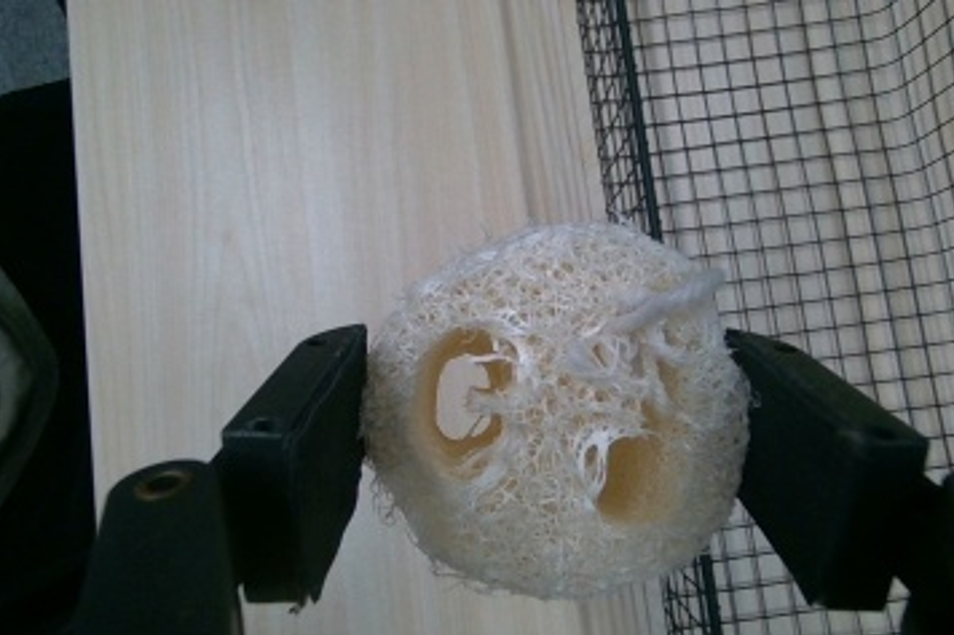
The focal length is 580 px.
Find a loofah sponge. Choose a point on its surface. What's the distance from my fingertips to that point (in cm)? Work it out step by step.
Where the fingertips would meet: pixel (529, 366), depth ≈ 11.2 cm
Loofah sponge: pixel (561, 488), depth ≈ 8.3 cm
Ahead = object depth − fingertip depth = 8.3 − 11.2 = -2.9 cm
Right of the fingertips ≈ 0.2 cm
Down from the fingertips ≈ 1.5 cm
Distance = √(ahead² + right² + down²) = √((-2.9)² + 0.2² + 1.5²) = 3.3 cm
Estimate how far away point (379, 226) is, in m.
0.268
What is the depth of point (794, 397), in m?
0.077
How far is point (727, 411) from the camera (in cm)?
8.7
